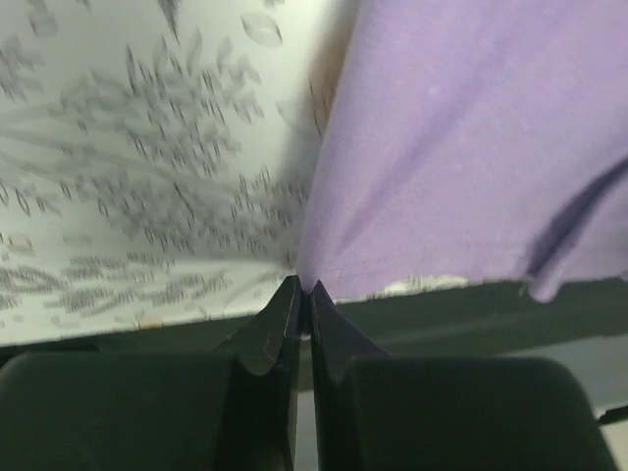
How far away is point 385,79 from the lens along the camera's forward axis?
0.102m

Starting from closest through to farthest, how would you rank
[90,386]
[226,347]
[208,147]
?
[90,386]
[226,347]
[208,147]

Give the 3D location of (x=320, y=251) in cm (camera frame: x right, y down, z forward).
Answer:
(0.5, 0.5, 14.8)

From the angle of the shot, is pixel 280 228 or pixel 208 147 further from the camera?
pixel 280 228

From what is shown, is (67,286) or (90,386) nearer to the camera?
(90,386)

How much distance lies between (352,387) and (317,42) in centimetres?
8.7

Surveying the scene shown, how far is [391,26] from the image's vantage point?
92 millimetres

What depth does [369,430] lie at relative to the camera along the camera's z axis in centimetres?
2.9

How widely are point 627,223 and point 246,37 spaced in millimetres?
206

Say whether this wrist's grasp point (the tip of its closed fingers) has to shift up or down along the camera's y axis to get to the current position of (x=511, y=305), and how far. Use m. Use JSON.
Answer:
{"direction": "down", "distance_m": 0.025}

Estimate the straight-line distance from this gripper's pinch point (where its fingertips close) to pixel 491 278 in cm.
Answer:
11.8

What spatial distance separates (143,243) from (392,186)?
0.090 metres

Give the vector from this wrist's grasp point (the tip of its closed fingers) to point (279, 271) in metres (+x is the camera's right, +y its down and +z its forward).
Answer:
(-0.010, -0.004, 0.015)

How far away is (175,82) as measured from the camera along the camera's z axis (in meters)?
0.094

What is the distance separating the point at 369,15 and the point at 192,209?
7.7 centimetres

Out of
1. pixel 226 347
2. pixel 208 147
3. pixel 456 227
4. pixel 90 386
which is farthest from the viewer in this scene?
pixel 456 227

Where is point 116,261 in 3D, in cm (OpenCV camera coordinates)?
(-6.9, 0.8, 13.8)

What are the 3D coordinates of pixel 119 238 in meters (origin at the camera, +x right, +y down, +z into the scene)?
(-0.064, 0.000, 0.130)

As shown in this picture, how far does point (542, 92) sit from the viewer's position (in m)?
0.119

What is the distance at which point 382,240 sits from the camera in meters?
0.159

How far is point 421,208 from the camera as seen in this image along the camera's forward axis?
0.489 ft

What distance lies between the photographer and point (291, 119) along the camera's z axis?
10.9 centimetres

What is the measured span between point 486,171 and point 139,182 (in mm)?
119

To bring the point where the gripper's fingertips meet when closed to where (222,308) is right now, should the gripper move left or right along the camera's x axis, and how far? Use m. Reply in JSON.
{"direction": "left", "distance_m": 0.037}

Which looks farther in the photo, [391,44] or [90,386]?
[391,44]

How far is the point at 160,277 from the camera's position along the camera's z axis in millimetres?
150

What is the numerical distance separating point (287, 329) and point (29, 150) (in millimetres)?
81
